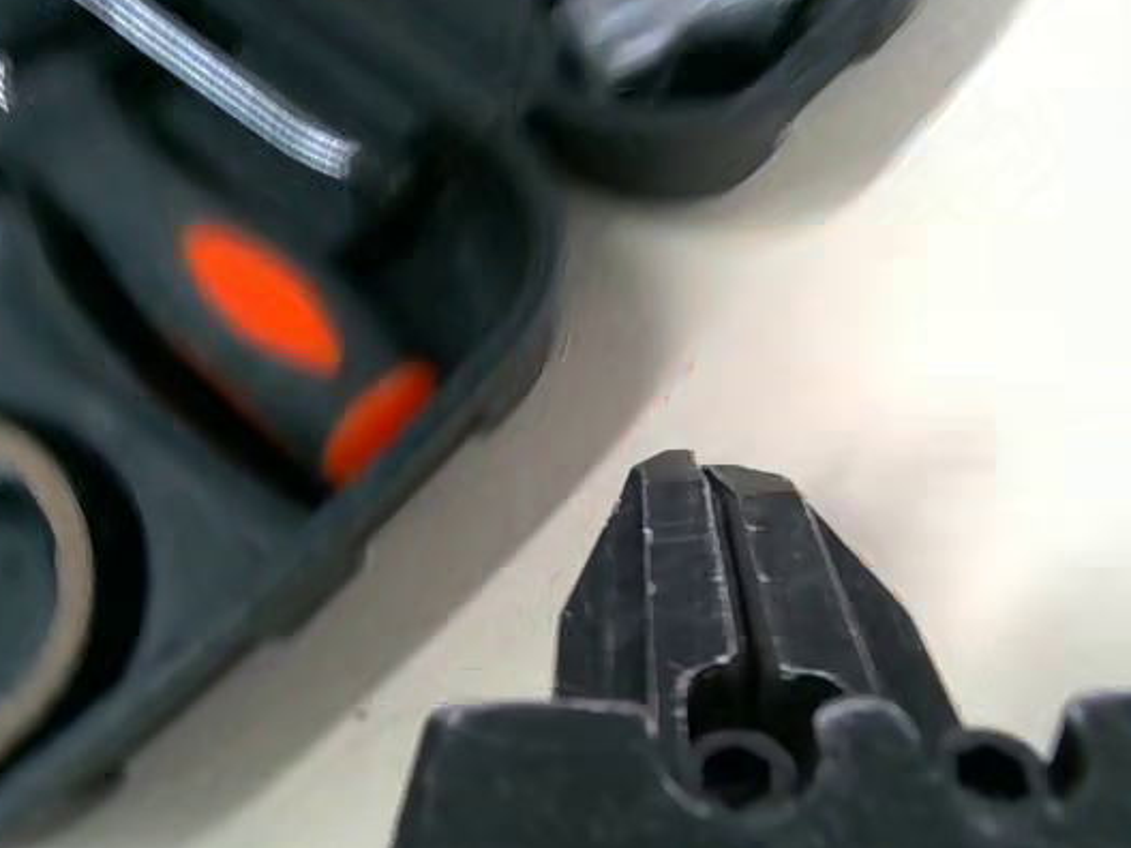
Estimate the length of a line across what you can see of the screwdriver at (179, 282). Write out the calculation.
Real size: about 2.2 cm
Opposite edges: (147, 320), (236, 218)
Size in the image = sqrt((236 - 147)^2 + (320 - 218)^2) = 135 px
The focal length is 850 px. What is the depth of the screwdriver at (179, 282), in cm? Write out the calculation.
Depth = focal length * real size / size in the image = 850 * 2.2 / 135 = 13.9 cm
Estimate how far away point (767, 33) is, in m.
0.157
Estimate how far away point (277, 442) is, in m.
0.132
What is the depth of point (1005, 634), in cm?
14.1
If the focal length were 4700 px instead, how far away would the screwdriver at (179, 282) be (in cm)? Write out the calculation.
Depth = focal length * real size / size in the image = 4700 * 2.2 / 135 = 76.6 cm
